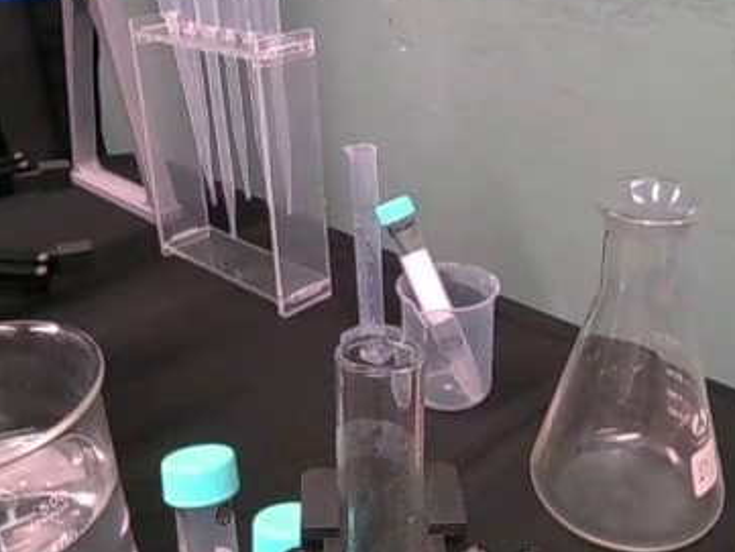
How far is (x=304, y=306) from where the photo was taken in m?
0.56

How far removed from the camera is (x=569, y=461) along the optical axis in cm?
36.5

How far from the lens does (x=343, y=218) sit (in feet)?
3.49

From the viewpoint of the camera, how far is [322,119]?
1.06m

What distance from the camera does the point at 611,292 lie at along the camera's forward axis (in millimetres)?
335

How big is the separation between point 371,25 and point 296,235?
480mm

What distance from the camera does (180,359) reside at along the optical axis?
20.03 inches

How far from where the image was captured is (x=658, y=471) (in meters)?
0.35

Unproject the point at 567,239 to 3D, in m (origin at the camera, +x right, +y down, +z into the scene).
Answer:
(0.204, -0.039, 0.835)

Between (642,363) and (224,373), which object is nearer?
(642,363)

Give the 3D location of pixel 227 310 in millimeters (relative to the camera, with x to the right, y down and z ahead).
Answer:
(-98, 23, 558)

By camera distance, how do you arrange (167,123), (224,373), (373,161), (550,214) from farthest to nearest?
(550,214)
(167,123)
(224,373)
(373,161)

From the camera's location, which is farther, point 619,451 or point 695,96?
point 695,96

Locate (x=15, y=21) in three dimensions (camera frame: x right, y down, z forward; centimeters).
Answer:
(-40.3, -29.1, 87.8)

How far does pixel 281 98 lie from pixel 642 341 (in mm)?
266

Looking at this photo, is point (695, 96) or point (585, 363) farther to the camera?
point (695, 96)

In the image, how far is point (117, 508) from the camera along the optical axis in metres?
0.30

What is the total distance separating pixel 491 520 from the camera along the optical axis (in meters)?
0.38

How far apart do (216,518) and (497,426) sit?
0.24m

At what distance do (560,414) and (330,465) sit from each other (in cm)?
12.2

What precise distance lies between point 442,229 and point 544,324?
0.45 meters

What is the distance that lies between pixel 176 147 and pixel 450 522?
512 mm

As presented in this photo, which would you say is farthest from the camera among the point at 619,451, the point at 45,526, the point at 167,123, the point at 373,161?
the point at 167,123
